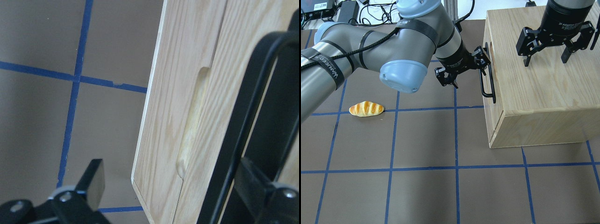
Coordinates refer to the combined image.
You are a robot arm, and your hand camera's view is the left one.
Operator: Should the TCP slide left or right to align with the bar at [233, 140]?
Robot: right
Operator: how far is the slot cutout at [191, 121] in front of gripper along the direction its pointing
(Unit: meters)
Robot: 0.082
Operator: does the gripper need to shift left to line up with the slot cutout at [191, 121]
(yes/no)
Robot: No.
